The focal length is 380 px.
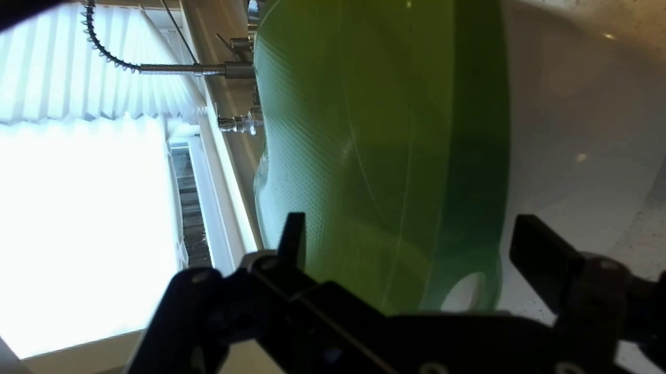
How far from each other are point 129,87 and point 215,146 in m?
0.337

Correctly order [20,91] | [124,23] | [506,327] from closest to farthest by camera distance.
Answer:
[506,327] < [20,91] < [124,23]

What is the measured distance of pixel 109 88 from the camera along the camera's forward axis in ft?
3.673

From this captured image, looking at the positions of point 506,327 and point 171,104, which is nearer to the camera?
point 506,327

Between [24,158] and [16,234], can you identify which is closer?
[16,234]

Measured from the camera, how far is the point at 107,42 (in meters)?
1.291

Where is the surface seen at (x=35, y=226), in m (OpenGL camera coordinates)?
(-0.613, -0.079, -0.780)

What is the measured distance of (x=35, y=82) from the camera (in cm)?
107.0

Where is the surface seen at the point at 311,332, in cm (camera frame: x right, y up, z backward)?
(-0.6, -3.4, -9.0)

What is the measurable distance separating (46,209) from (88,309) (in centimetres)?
27.9

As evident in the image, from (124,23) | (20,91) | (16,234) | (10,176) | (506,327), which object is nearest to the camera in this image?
(506,327)

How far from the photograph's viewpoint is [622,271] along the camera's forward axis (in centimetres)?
11.4

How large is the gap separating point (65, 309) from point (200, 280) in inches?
29.32

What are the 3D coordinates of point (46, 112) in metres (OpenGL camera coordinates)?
(-0.758, 0.199, -1.001)

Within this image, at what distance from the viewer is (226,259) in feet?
2.840

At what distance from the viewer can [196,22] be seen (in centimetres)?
140.9

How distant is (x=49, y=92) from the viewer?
1.055m

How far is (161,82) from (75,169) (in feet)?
1.342

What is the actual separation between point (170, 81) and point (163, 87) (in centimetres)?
3.7

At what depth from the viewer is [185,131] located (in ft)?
3.745

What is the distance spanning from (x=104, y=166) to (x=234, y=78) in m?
0.423

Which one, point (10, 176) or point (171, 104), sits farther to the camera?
point (171, 104)

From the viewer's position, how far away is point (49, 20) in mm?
1295
